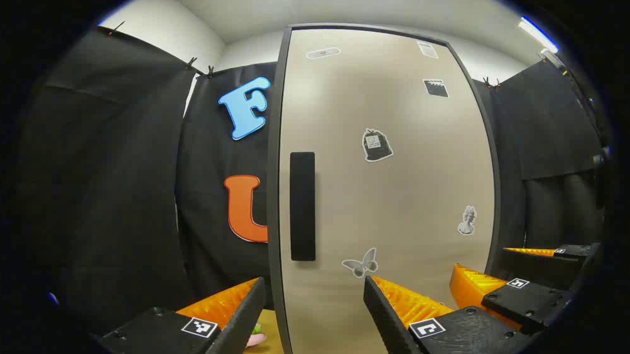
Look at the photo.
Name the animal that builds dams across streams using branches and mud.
The beaver
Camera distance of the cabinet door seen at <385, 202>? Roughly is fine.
24 centimetres
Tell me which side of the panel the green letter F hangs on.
The left, but the F is blue
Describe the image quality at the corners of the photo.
Dark, with a fisheye vignette
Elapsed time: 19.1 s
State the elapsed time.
19.1 s
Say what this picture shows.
A wide-angle view from a robot gripper shows a beige door-like panel with a dark handle and several stickers, surrounded by black fabric with colourful letters on the left.
